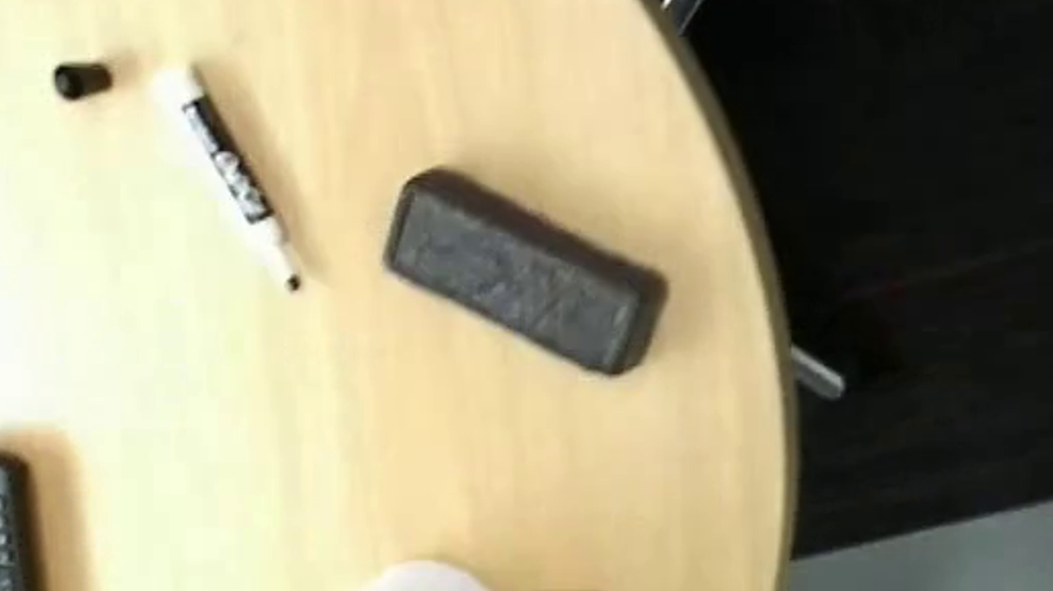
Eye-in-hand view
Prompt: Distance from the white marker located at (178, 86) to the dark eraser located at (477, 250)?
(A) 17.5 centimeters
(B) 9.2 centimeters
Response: A

